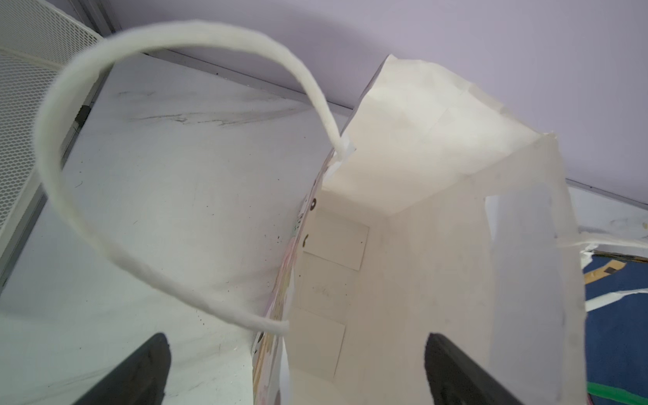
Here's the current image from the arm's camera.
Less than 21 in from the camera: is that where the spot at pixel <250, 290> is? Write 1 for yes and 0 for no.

1

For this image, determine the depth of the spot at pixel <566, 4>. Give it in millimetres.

300 mm

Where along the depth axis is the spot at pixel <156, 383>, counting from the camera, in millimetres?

80 mm

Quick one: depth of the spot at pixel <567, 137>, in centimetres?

47.9 cm

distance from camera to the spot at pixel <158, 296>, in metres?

0.309 m

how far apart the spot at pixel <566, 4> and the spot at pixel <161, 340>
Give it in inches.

17.7 in

